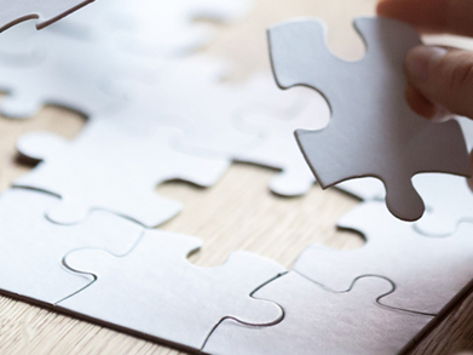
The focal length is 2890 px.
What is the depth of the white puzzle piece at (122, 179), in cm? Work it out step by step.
Endpoints: (22, 155), (228, 161)
True span ≈ 5.3 cm
Span in pixels = √((228 − 22)² + (161 − 155)²) = 206 px
Depth = focal length × true span ÷ span in pixels = 2890 × 5.3 ÷ 206 = 74.4 cm
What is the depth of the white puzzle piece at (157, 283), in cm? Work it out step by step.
Endpoints: (63, 258), (281, 317)
True span ≈ 5.5 cm
Span in pixels = √((281 − 63)² + (317 − 258)²) = 226 px
Depth = focal length × true span ÷ span in pixels = 2890 × 5.5 ÷ 226 = 70.3 cm
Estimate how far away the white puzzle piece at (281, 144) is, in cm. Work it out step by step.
Endpoints: (300, 87), (277, 195)
True span ≈ 2.9 cm
Span in pixels = √((300 − 277)² + (195 − 87)²) = 110 px
Depth = focal length × true span ÷ span in pixels = 2890 × 2.9 ÷ 110 = 76.2 cm
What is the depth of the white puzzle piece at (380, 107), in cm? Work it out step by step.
Endpoints: (316, 20), (406, 221)
True span ≈ 5.5 cm
Span in pixels = √((406 − 316)² + (221 − 20)²) = 220 px
Depth = focal length × true span ÷ span in pixels = 2890 × 5.5 ÷ 220 = 72.2 cm
